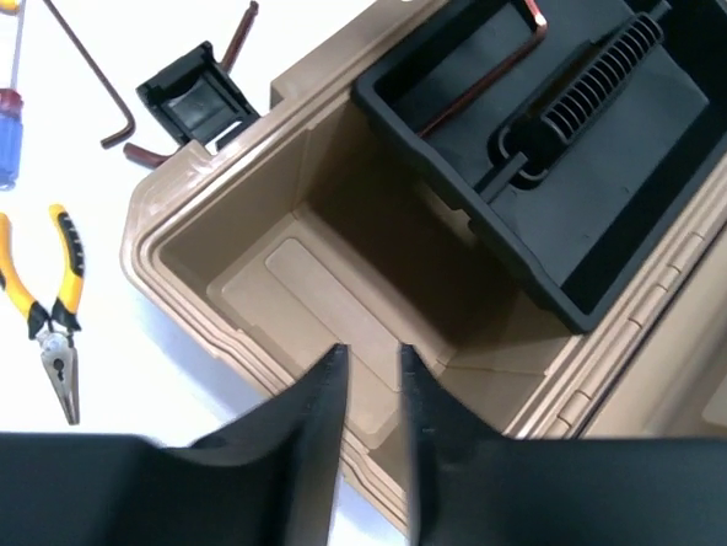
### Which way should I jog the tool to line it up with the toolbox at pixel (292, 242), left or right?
left

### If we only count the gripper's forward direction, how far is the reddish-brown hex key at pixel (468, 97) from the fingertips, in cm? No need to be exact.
24 centimeters

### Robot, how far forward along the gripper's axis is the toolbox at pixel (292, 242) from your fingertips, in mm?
221 millimeters

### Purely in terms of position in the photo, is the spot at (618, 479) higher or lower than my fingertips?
lower

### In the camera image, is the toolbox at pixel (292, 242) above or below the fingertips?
above

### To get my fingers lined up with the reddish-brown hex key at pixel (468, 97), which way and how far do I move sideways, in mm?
right by 57 millimeters

